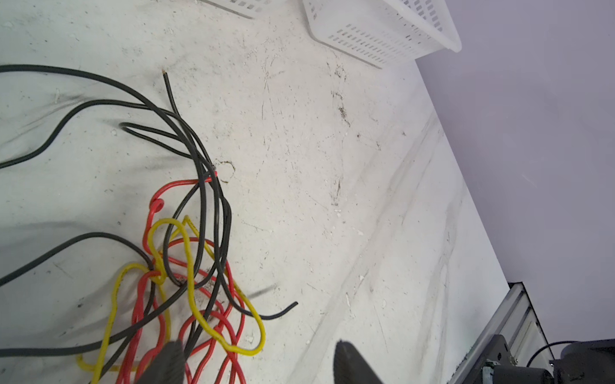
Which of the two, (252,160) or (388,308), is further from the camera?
(388,308)

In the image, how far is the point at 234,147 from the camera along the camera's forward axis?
24.7 centimetres

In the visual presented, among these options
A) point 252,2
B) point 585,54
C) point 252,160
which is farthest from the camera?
point 585,54

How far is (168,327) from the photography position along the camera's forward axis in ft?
0.537

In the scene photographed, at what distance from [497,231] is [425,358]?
1.400 ft

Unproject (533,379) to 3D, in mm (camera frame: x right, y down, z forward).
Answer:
(253, 201, 374)

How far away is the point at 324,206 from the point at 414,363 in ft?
0.606

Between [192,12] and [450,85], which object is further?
[450,85]

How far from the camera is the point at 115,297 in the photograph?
14.5 centimetres

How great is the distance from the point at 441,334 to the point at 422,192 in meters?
0.190

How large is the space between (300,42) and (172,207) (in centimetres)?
27.7

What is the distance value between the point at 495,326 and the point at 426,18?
0.473 meters

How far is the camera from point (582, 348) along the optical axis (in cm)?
36.9

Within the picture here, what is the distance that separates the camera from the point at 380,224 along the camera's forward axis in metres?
0.371

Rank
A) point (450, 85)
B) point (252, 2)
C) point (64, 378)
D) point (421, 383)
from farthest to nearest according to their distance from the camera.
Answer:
point (450, 85) → point (421, 383) → point (252, 2) → point (64, 378)

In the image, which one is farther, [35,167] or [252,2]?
[252,2]

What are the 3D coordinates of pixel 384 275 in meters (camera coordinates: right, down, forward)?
(0.083, 0.088, 0.343)

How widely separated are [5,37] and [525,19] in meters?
0.773

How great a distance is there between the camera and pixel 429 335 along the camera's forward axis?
0.366 m

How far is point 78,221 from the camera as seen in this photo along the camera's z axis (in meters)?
0.148

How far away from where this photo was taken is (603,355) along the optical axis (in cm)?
35.1

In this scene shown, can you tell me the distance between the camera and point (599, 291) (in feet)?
1.957

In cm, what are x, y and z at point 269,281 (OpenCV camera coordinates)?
(-3.2, 6.7, 23.0)
